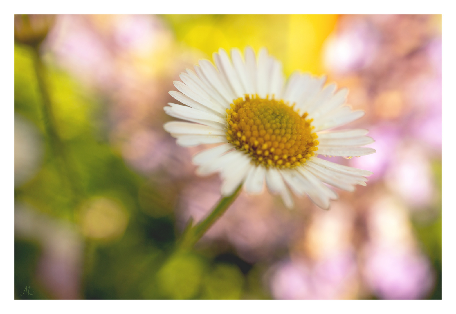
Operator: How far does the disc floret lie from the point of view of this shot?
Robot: Approx. 3.6 centimetres.
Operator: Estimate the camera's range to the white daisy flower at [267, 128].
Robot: Approx. 3.6 centimetres.
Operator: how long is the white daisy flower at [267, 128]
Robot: Approx. 2.1 centimetres.
